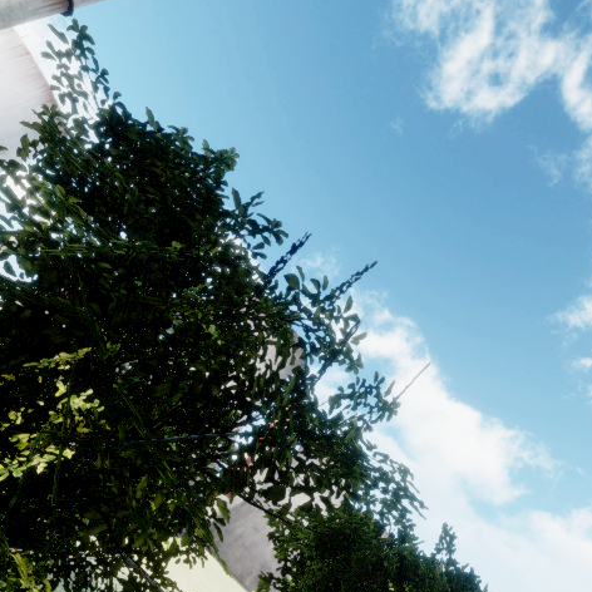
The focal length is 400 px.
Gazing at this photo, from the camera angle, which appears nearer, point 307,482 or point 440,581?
point 307,482

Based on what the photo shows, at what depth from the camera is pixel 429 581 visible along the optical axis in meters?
12.4

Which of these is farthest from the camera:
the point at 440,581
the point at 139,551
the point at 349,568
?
the point at 349,568

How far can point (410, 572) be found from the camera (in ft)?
43.1

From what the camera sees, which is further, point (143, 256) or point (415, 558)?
point (415, 558)

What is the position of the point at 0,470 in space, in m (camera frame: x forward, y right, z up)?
(4.43, -3.23, -1.95)

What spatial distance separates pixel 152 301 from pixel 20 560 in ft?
11.9

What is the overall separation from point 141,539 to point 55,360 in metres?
2.79

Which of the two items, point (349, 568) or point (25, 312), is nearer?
point (25, 312)

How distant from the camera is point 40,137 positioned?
683cm

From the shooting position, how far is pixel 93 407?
17.0 ft

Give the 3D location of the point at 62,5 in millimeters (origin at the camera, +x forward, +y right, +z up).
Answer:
(41986, -21522, 26575)

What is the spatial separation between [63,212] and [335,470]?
4745 millimetres

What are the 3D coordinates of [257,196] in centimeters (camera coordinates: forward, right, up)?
(619, -54, 143)

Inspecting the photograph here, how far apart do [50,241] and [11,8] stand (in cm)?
4653

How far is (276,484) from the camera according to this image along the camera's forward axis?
4.08 metres

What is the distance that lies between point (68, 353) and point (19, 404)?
78cm

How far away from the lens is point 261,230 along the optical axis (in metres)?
3.93

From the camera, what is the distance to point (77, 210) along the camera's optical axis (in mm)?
4824

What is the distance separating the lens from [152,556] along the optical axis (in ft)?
17.6

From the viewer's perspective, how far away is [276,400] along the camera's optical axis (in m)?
3.61

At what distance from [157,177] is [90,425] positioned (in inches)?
128

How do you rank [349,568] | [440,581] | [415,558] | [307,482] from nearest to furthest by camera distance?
1. [307,482]
2. [440,581]
3. [349,568]
4. [415,558]
